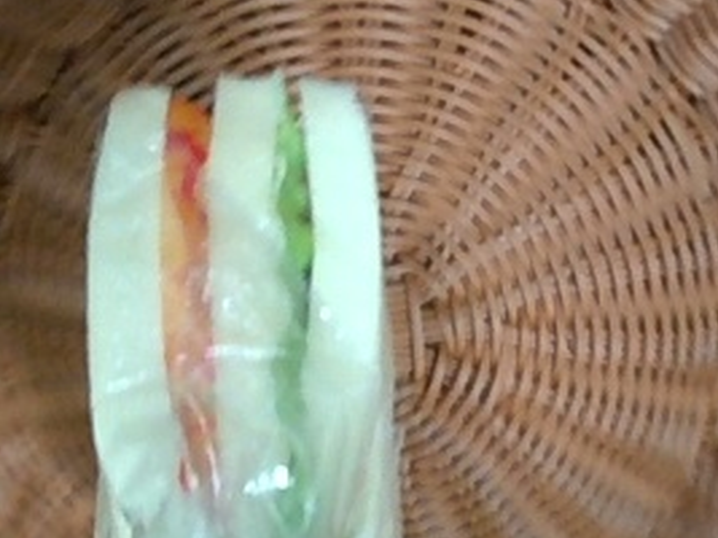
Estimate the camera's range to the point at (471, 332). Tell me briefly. 11.6 inches from the camera.
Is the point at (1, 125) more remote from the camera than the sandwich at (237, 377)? yes
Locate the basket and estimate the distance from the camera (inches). (681, 270), 11.3 inches
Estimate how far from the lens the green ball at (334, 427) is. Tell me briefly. This photo doesn't show any green ball.
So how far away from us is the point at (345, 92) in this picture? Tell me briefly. I'd say 6.2 inches.
